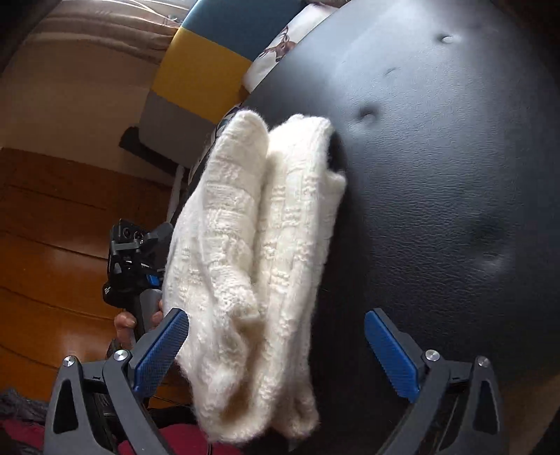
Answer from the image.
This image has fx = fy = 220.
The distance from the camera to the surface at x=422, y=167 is 10.5 centimeters.
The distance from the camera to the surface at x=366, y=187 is 14.0 centimeters.
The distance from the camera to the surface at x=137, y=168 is 139.7 centimeters.
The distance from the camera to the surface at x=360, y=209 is 14.2 centimeters.
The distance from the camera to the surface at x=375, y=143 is 13.8 centimeters.
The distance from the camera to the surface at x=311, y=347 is 14.9 centimeters.
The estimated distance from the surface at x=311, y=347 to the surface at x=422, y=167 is 14.9 centimeters.
